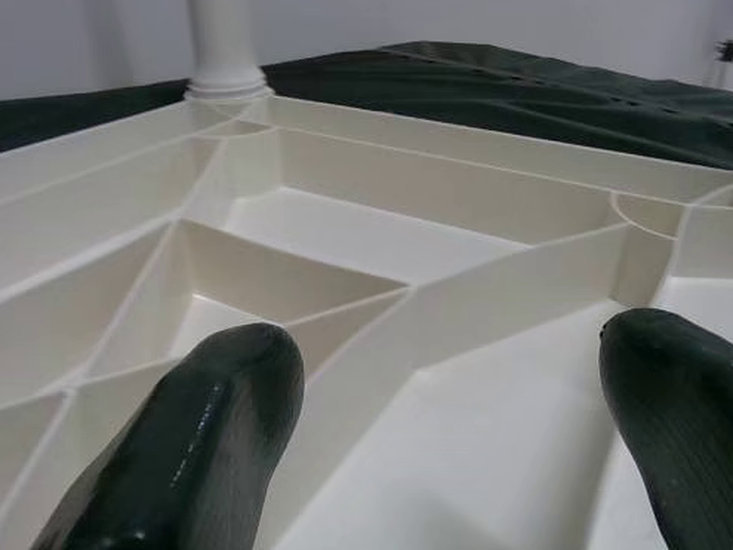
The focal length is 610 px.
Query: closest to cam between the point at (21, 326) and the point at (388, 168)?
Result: It's the point at (21, 326).
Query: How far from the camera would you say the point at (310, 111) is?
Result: The depth is 0.368 m.
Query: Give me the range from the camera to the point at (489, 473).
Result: Estimated at 0.162 m.
